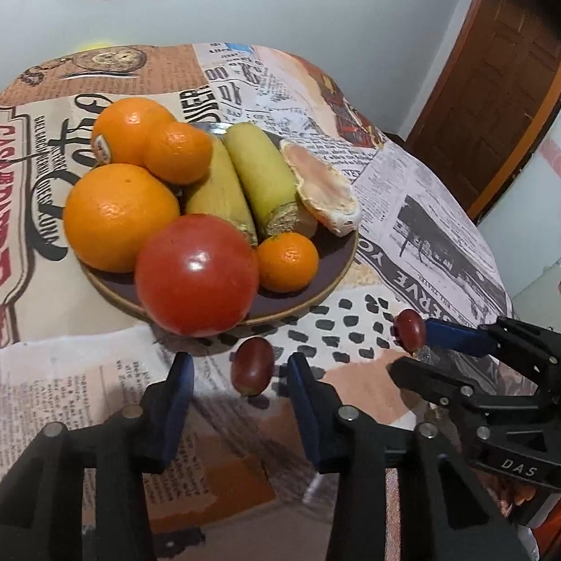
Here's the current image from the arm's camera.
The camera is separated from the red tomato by 92 mm.
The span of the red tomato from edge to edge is 46 mm.
